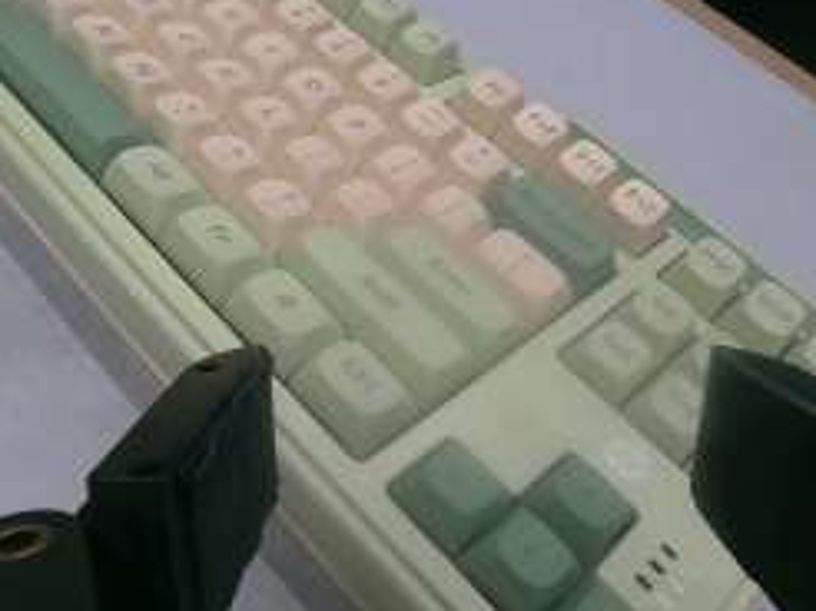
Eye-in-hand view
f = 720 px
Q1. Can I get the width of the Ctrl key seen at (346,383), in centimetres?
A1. 2.2 centimetres

